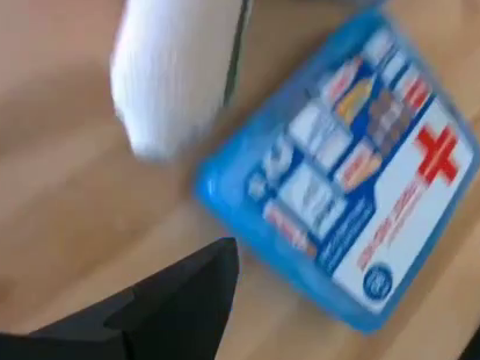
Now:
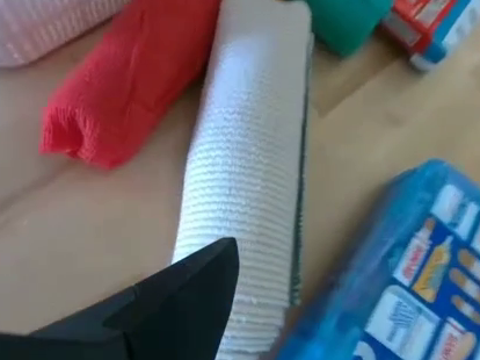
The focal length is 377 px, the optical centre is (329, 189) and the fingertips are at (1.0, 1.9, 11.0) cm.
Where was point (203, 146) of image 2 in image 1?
out of view
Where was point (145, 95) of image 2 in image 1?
out of view
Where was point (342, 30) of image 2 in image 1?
out of view
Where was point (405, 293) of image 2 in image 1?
[328, 108]
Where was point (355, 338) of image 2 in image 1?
[279, 130]
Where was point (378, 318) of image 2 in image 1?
[302, 122]
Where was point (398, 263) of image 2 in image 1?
[326, 83]
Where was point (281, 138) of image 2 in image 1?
out of view
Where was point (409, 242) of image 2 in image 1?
[339, 69]
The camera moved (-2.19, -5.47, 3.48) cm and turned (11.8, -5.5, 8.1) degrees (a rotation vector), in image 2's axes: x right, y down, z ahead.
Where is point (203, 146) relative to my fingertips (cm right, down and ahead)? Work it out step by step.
Same point in image 1: out of view, so can't triangulate
Estimated depth ≈ 16.9 cm
Right of the camera = (x - centre x) * depth / focal length = (203 - 329) * 16.9 / 377 = -5.6 cm
Down from the camera = (y - centre y) * depth / focal length = (146 - 189) * 16.9 / 377 = -1.9 cm
Offset = (right, down, depth) - fingertips = (-5.6, -1.9, 16.9) - (1.0, 1.9, 11.0) = (-6.6, -3.8, 5.9) cm
Between the fingers? no
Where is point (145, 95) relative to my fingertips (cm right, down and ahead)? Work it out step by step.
Same point in image 1: out of view, so can't triangulate
Estimated depth ≈ 16.8 cm
Right of the camera = (x - centre x) * depth / focal length = (145 - 329) * 16.8 / 377 = -8.2 cm
Down from the camera = (y - centre y) * depth / focal length = (95 - 189) * 16.8 / 377 = -4.2 cm
Offset = (right, down, depth) - fingertips = (-8.2, -4.2, 16.8) - (1.0, 1.9, 11.0) = (-9.2, -6.1, 5.8) cm
Between the fingers? no
